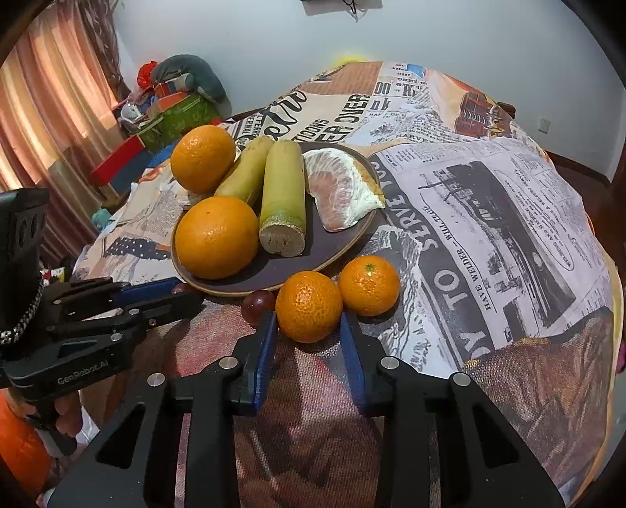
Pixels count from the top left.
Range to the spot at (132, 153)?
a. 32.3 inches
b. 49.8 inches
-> a
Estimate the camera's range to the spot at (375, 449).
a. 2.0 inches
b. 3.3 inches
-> b
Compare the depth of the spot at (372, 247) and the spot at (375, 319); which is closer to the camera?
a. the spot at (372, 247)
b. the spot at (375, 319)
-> b
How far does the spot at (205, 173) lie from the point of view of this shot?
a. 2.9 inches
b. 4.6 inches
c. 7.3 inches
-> c
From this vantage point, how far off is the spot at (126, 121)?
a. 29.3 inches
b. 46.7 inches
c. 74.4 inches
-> b
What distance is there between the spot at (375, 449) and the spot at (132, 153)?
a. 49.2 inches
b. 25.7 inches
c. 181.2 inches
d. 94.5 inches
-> a
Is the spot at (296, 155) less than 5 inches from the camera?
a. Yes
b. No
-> b
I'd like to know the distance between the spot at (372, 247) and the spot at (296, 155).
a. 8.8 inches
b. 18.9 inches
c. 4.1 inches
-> c
